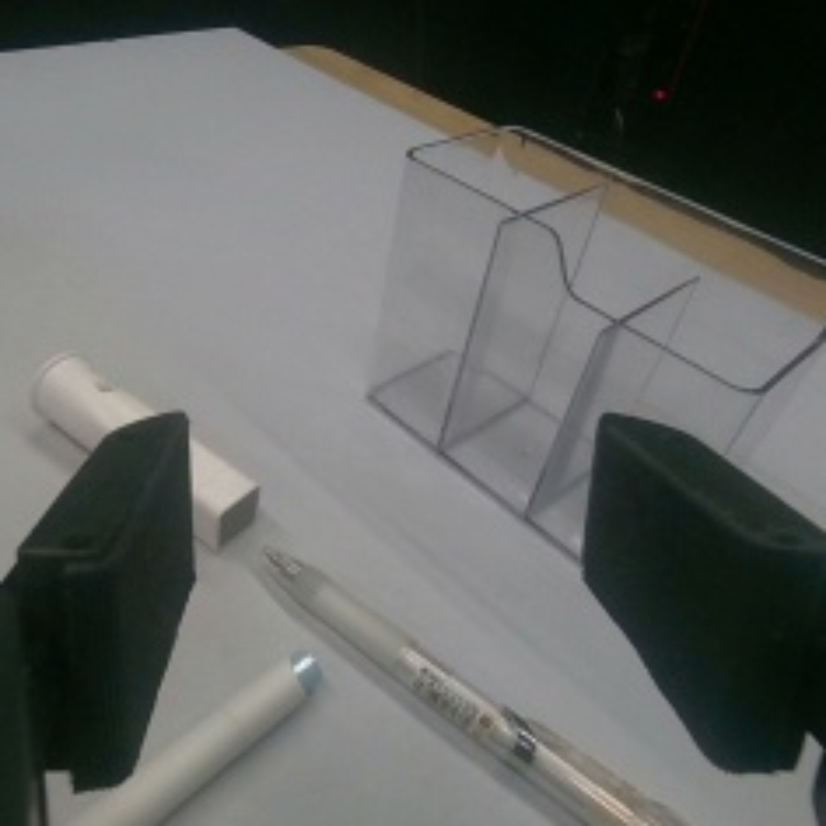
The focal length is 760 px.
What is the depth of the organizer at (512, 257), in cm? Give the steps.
True size ≈ 12.4 cm
Edges: (390, 272), (758, 435)
Apparent size = √((758 − 390)² + (435 − 272)²) = 402 px
Distance from the camera = focal length × true size ÷ apparent size = 760 × 12.4 ÷ 402 = 23.4 cm
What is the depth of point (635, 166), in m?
1.985
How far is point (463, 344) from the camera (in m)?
0.252
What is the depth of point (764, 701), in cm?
7.1
